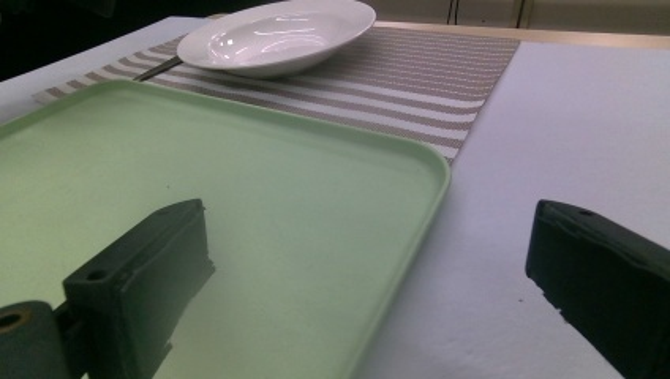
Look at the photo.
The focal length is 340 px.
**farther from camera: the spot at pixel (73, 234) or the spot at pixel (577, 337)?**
the spot at pixel (73, 234)

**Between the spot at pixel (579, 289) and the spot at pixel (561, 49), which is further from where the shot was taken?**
the spot at pixel (561, 49)

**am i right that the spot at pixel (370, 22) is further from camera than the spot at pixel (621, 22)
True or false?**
false

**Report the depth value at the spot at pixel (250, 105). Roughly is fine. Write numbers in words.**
thirty centimetres

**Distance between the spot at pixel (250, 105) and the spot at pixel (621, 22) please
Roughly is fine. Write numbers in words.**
one hundred twenty-four centimetres

